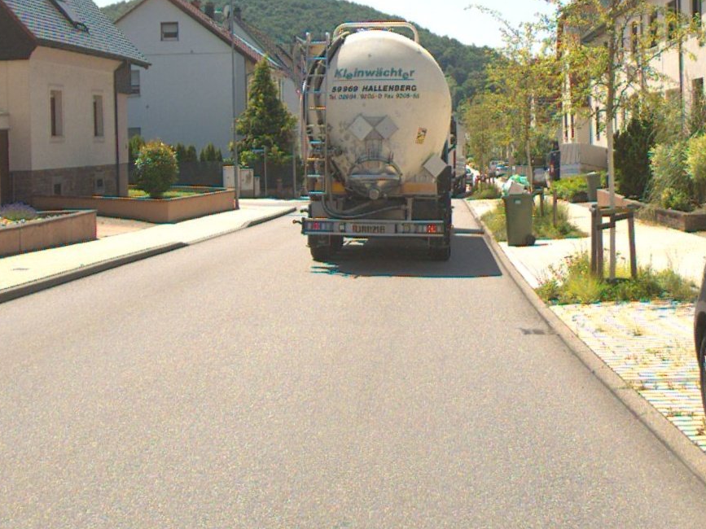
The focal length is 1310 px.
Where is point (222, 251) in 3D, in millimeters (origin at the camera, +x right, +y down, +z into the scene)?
(-2590, -240, 26150)

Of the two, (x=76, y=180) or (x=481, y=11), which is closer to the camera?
(x=481, y=11)

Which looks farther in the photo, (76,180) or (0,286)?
(76,180)

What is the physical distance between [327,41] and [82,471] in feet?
49.5

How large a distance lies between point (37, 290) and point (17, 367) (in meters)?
6.79

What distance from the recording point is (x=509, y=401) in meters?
9.09

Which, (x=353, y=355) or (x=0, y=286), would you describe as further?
(x=0, y=286)

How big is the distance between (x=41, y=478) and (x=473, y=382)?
392cm

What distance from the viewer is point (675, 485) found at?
21.9ft

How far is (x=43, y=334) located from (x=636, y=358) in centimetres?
579

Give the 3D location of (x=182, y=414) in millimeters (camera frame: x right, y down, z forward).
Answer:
(-1093, 917, 8551)

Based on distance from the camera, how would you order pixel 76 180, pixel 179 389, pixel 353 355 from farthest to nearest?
pixel 76 180 > pixel 353 355 > pixel 179 389

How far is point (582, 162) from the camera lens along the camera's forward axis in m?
59.0

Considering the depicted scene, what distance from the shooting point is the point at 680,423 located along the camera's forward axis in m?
7.98

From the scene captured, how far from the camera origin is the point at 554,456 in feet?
24.1

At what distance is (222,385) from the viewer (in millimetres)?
9851

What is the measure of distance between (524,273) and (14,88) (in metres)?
20.6

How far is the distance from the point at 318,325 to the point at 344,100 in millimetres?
7821

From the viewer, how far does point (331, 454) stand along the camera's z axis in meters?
7.46

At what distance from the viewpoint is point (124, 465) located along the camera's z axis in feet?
23.0

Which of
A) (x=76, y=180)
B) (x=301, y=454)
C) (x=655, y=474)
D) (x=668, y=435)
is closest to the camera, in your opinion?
(x=655, y=474)

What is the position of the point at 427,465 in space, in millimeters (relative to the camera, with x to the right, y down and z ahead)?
(402, 1026, 7112)

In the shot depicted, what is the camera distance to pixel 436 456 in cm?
739
